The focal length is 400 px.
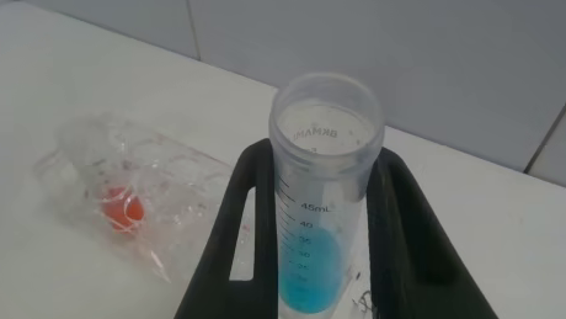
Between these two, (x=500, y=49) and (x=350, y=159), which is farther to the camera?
(x=500, y=49)

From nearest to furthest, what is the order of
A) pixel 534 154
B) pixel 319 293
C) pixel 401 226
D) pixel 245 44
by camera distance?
pixel 401 226 → pixel 319 293 → pixel 534 154 → pixel 245 44

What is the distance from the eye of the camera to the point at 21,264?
13.19 inches

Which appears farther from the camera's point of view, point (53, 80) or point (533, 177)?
point (53, 80)

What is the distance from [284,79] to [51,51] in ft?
1.173

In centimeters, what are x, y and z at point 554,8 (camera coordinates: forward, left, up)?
(28.1, -19.1, 10.6)

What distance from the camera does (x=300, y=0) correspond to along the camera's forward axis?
0.388 metres

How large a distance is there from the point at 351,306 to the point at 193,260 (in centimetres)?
12.7

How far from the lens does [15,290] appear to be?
31.9 centimetres

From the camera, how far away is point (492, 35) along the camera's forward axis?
1.030ft

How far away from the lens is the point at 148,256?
12.97 inches

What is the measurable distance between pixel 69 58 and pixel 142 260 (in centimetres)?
36.7

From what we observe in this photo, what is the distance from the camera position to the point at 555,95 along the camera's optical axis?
31.7cm

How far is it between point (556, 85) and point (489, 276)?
159 mm

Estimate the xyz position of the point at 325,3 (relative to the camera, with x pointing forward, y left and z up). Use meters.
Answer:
(0.375, -0.040, 0.145)

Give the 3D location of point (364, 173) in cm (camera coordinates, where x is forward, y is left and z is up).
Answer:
(11.5, -2.4, -0.4)

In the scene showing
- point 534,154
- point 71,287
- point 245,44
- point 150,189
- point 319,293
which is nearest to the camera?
point 319,293

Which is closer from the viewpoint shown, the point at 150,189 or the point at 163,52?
the point at 150,189

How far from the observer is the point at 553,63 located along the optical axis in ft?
0.996

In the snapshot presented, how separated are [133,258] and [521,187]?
0.352 m

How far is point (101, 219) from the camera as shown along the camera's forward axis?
362 millimetres

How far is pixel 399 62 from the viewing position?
373 mm

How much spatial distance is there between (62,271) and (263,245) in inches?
12.07
